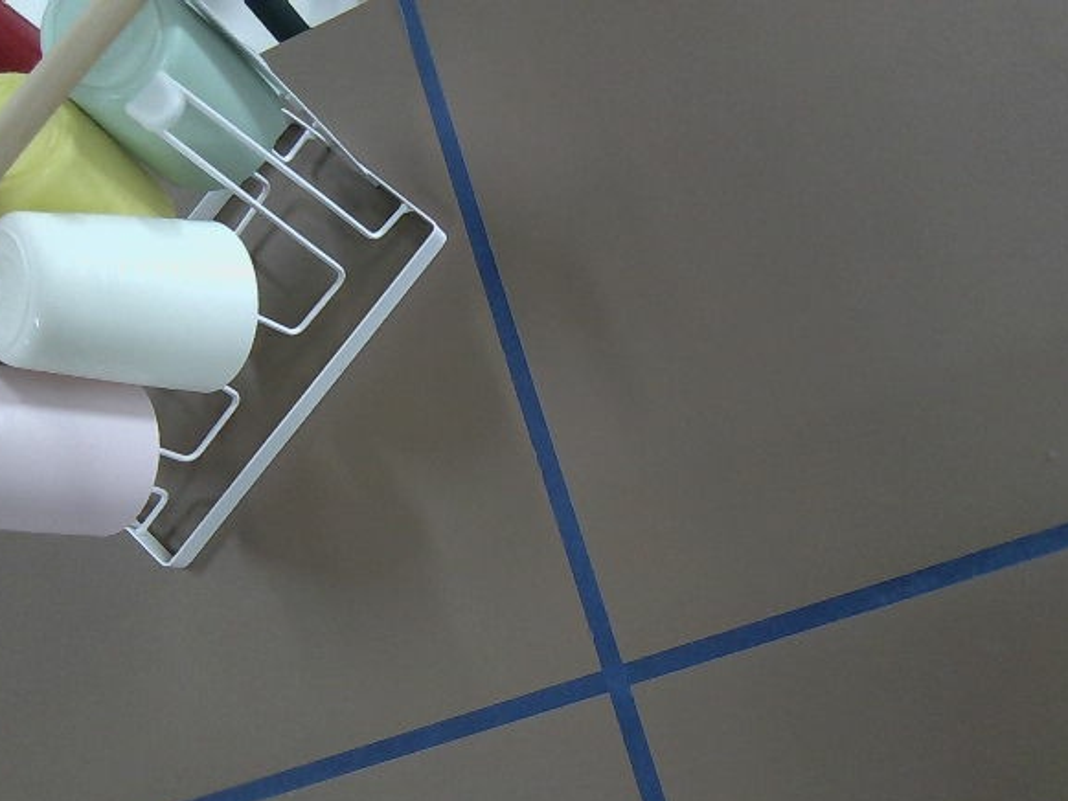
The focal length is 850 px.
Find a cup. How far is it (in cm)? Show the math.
Position in the image: (146, 302)
Edges: (110, 378), (119, 217)
Apparent size = √((119 - 110)² + (378 - 217)²) = 161 px
Actual size ≈ 6.3 cm
Depth = focal length × actual size / apparent size = 850 × 6.3 / 161 = 33.3 cm
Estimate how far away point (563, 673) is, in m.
0.39
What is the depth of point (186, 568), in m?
0.45
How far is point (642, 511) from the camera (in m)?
0.40
